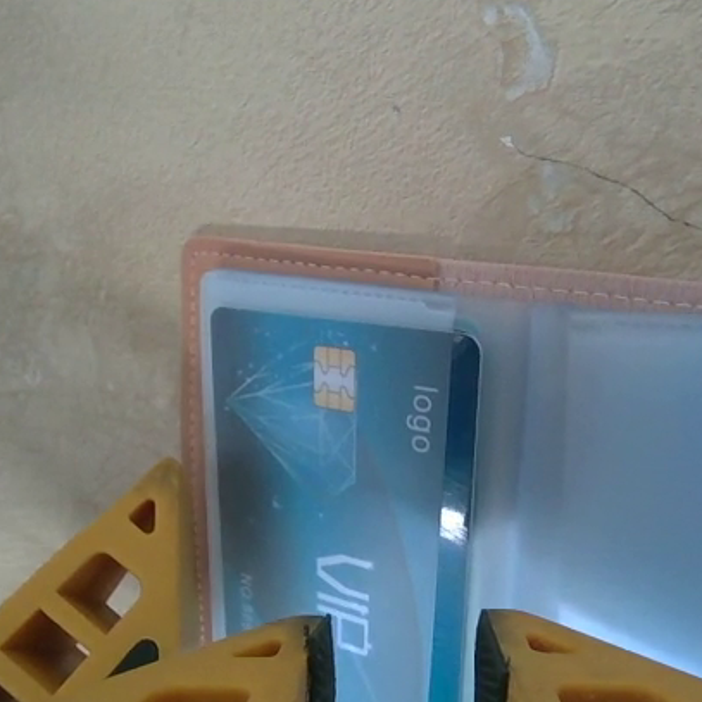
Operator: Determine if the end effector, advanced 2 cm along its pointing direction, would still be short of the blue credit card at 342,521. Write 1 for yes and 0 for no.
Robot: 1
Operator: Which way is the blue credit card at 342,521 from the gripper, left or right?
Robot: Left
